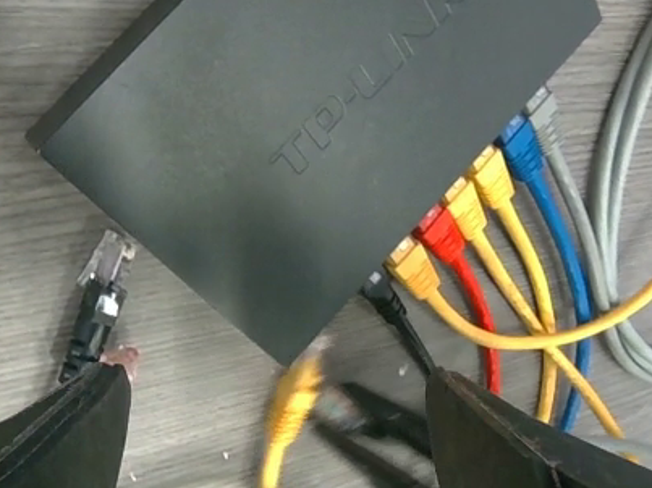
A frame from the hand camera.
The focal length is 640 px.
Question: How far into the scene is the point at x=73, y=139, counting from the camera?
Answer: 14.6 centimeters

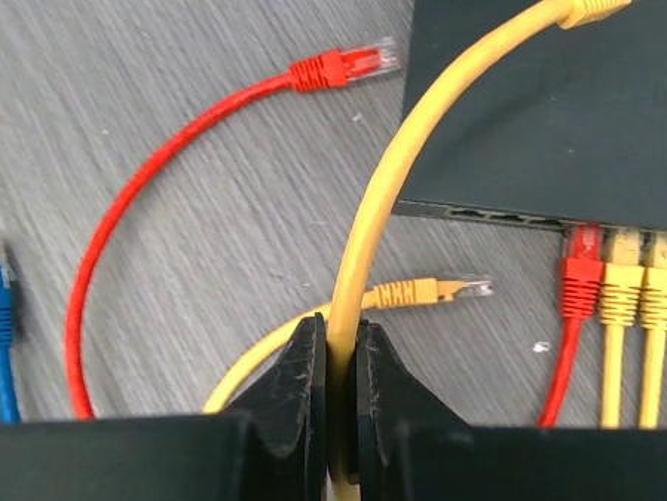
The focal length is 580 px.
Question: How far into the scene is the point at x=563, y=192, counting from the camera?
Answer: 19.7 centimeters

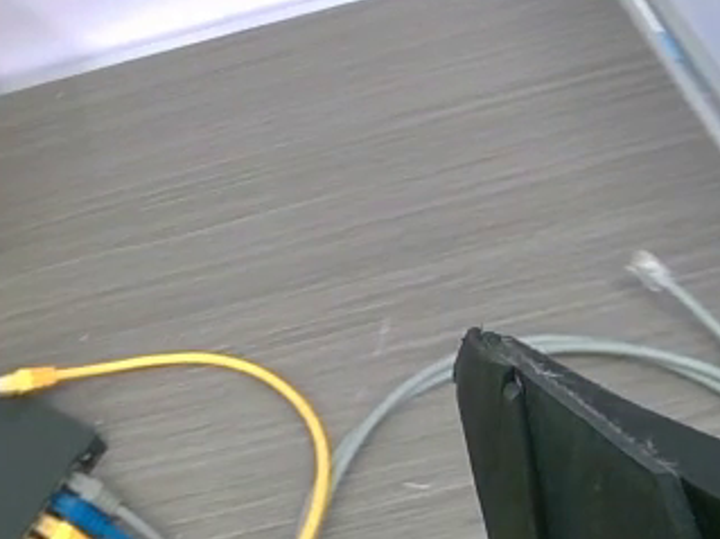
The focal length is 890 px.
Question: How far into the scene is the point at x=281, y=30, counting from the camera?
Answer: 70.8 centimeters

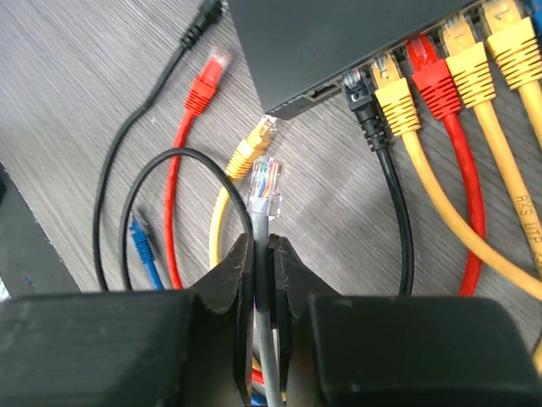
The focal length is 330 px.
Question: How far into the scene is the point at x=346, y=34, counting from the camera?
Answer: 13.9 centimeters

